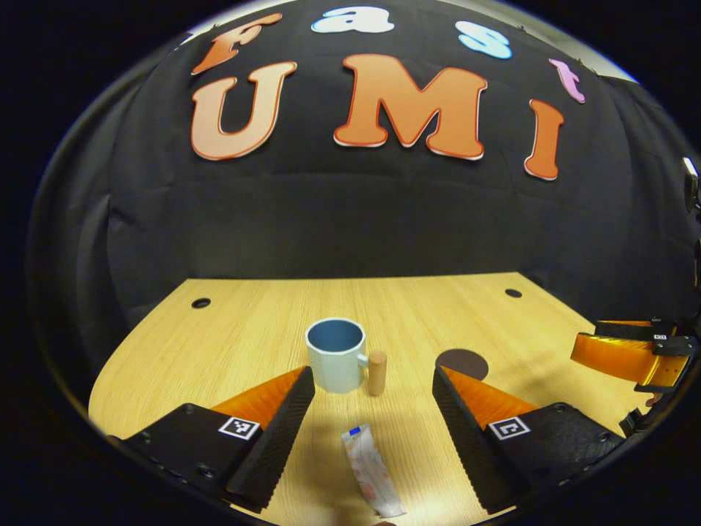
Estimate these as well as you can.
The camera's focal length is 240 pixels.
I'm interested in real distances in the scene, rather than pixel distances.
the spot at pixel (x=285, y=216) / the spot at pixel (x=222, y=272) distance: 29.5 centimetres
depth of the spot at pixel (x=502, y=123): 46.1 centimetres
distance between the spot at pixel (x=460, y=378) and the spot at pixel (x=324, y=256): 57.7 centimetres
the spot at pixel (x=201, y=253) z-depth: 65.0 centimetres
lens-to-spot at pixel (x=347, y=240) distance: 65.2 centimetres
